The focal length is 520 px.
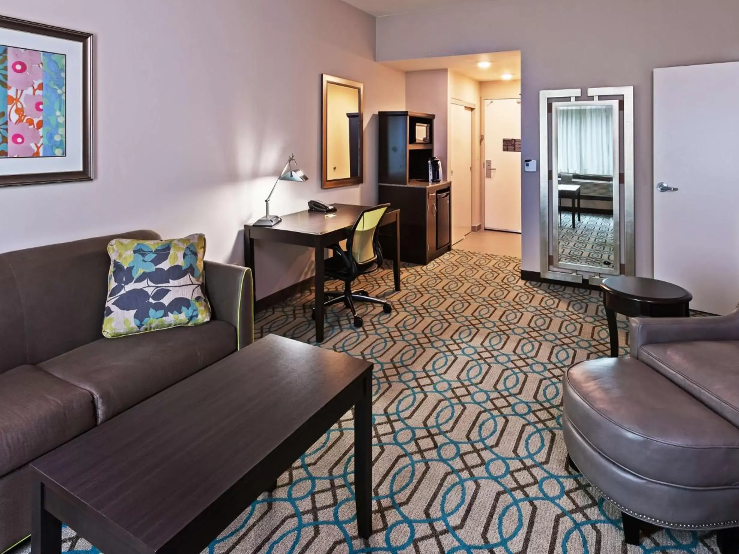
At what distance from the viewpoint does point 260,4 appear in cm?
381

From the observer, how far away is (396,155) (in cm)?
562

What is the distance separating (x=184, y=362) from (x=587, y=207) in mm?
3785

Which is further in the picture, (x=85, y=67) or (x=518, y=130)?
(x=518, y=130)

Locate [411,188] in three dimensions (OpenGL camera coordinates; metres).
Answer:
(0.45, 0.96, -5.54)

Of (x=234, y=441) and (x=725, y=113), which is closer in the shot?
(x=234, y=441)

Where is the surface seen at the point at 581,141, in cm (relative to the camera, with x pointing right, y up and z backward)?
(188, 120, -457)

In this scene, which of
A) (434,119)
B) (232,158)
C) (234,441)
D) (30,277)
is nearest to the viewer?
(234,441)

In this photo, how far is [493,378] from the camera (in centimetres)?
297

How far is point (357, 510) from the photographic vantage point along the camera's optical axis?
1.76 m

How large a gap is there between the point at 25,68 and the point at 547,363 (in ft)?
10.5

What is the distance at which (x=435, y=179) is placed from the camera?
5964 millimetres

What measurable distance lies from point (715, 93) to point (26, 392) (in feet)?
15.3

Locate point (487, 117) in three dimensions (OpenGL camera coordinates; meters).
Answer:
(1.70, 2.29, -7.38)

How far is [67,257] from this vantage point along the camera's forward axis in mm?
2461

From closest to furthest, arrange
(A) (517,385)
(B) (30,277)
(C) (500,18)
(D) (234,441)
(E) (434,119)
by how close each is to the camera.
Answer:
(D) (234,441) → (B) (30,277) → (A) (517,385) → (C) (500,18) → (E) (434,119)

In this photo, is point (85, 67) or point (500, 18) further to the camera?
point (500, 18)

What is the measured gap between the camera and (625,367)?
2023 millimetres

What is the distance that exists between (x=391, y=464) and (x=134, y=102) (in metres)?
2.44

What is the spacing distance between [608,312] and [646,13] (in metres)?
2.80

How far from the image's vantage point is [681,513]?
1592mm

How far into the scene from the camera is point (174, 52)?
3.18m

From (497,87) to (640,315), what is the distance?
5.33 m
